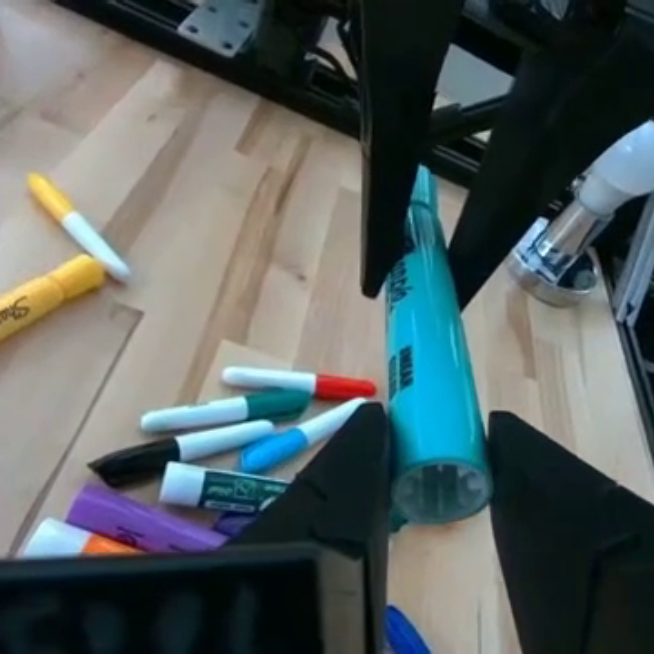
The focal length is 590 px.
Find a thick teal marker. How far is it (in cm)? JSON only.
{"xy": [442, 489], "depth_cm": 9.8}
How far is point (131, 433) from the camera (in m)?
0.280
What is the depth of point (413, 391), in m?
0.106
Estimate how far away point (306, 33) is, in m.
0.509
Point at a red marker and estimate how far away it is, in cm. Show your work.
Pixel: (327, 387)
Edges: (222, 374), (375, 393)
Span in pixels = sqrt((375 - 222)^2 + (393 - 374)^2) = 154 px
Real span: about 8.9 cm
Depth = focal length * real span / span in pixels = 590 * 8.9 / 154 = 34.1 cm
